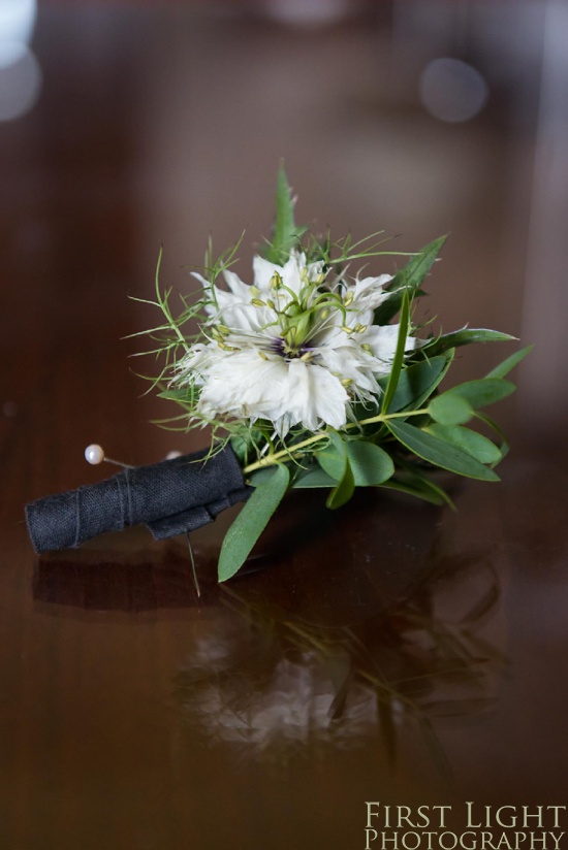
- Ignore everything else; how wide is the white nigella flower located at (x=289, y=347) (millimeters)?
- 40 mm
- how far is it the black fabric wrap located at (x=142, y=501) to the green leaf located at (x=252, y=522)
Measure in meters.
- 0.022 m
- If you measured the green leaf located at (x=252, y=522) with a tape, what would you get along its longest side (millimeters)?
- 24 mm
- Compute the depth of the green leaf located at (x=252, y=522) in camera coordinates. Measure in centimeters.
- 26.1 cm
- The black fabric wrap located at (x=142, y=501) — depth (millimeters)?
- 269 mm
